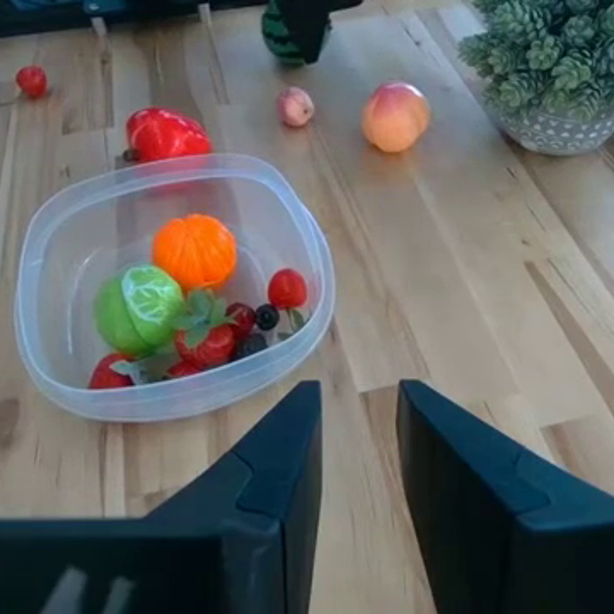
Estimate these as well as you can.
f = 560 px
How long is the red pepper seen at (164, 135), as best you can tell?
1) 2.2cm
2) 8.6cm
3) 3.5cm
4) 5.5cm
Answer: 4) 5.5cm
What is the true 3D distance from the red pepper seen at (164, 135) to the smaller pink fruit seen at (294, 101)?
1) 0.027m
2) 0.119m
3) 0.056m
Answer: 2) 0.119m
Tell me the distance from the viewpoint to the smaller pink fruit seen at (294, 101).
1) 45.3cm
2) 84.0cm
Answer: 1) 45.3cm
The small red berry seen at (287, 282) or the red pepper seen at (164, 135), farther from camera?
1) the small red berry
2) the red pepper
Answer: 2) the red pepper
